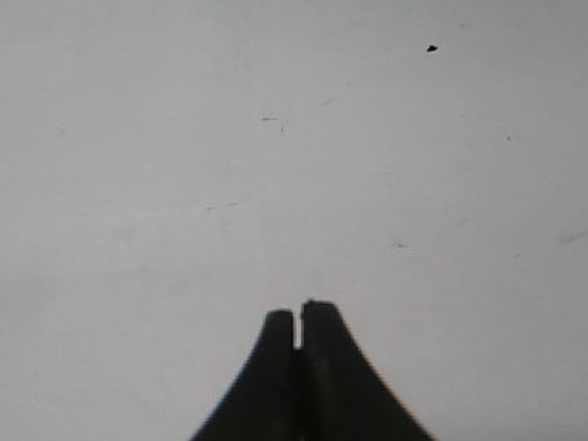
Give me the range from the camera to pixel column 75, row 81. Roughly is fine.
37 cm
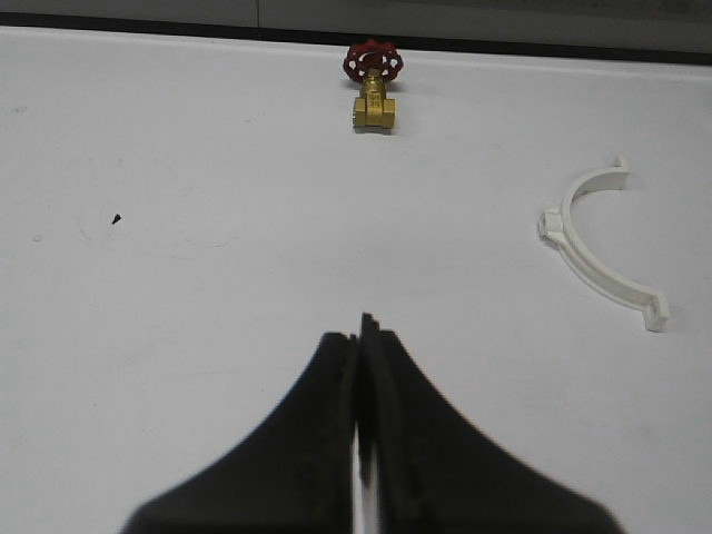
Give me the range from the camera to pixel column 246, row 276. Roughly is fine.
37 cm
